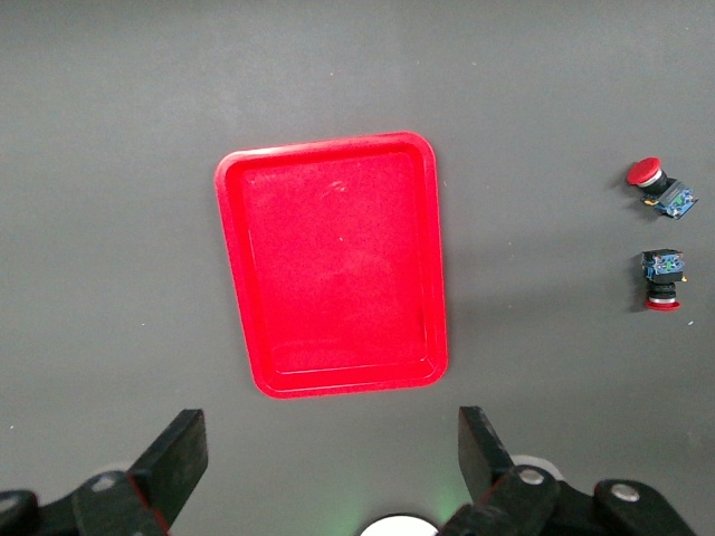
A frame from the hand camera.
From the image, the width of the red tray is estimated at twenty-six centimetres.
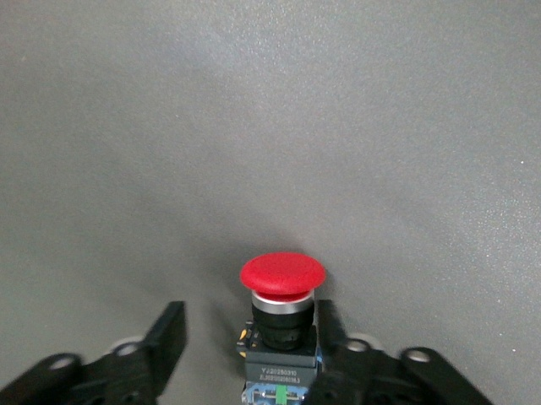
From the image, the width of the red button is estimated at four centimetres.
